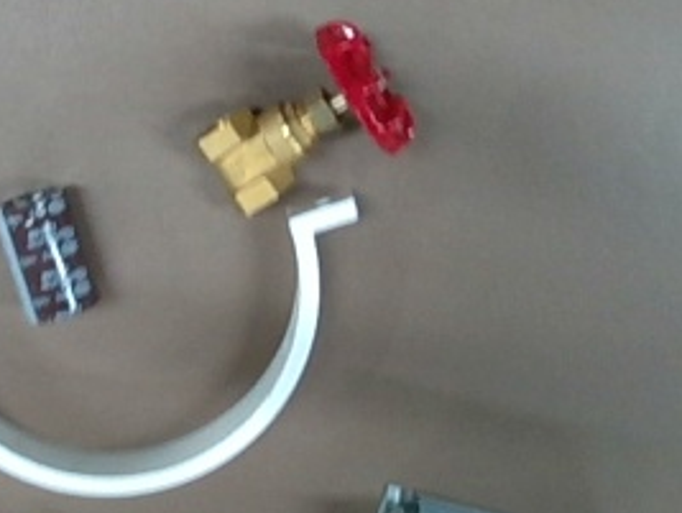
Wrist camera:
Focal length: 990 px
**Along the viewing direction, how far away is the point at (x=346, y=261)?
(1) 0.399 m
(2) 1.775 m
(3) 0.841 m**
(1) 0.399 m

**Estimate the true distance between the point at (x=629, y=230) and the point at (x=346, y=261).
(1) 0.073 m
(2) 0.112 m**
(2) 0.112 m

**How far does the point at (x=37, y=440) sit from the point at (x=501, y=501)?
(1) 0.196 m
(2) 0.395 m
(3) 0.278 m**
(1) 0.196 m

